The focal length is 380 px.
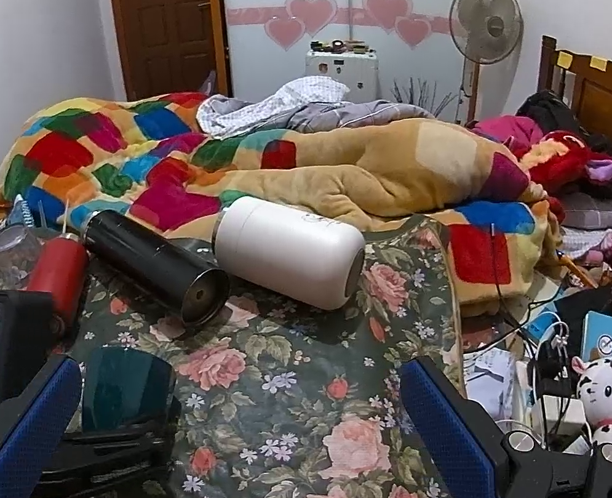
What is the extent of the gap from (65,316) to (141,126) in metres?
0.811

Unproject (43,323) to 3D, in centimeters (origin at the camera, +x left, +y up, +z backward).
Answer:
(12.4, -3.6, -14.8)

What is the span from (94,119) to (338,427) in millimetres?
972

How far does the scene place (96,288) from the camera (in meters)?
0.384

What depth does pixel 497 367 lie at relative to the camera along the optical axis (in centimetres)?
49.2

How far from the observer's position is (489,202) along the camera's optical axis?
66.7cm

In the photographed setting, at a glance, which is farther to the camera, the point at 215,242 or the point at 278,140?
the point at 278,140

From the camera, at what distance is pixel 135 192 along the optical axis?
79.0 cm

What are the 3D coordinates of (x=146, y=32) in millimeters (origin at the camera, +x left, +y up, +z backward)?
(1111, 1624, -2311)

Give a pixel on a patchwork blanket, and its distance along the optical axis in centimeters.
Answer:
[139,155], 91.0 centimeters

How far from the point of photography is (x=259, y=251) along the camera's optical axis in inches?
13.62

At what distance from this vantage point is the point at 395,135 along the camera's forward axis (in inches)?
27.22

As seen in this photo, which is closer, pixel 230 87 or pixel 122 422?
pixel 122 422

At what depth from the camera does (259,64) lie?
6.510 ft

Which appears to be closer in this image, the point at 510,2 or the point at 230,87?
the point at 510,2

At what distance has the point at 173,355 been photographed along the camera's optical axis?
0.322m

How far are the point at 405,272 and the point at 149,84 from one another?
9.135ft

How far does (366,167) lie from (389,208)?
9.7 centimetres
